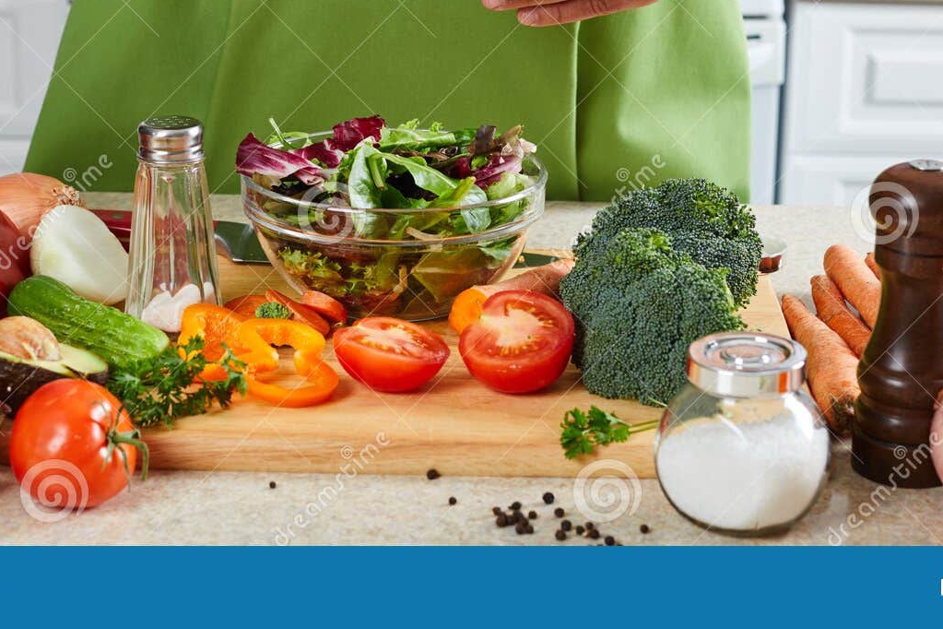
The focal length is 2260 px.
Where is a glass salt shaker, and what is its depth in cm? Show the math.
Location: (170, 224)
Edges: (168, 331), (172, 116)
Apparent span = sqrt((172 - 168)^2 + (331 - 116)^2) = 215 px
Actual span ≈ 12.6 cm
Distance = focal length * actual span / apparent span = 2260 * 12.6 / 215 = 132.4 cm
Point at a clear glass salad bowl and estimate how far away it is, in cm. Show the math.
Location: (394, 246)
Edges: (267, 249), (524, 243)
Apparent span = sqrt((524 - 267)^2 + (249 - 243)^2) = 257 px
Actual span ≈ 15.1 cm
Distance = focal length * actual span / apparent span = 2260 * 15.1 / 257 = 132.8 cm
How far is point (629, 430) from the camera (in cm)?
120.0
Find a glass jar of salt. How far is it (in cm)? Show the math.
Location: (743, 436)
Edges: (740, 533), (747, 333)
Apparent span = sqrt((747 - 740)^2 + (533 - 333)^2) = 200 px
Actual span ≈ 9.9 cm
Distance = focal length * actual span / apparent span = 2260 * 9.9 / 200 = 111.9 cm
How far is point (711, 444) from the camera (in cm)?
111.2
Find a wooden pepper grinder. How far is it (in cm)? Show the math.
Location: (913, 316)
Edges: (892, 481), (934, 160)
Apparent span = sqrt((934 - 892)^2 + (481 - 160)^2) = 324 px
Actual span ≈ 16.8 cm
Distance = focal length * actual span / apparent span = 2260 * 16.8 / 324 = 117.2 cm
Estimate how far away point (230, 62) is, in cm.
161.0
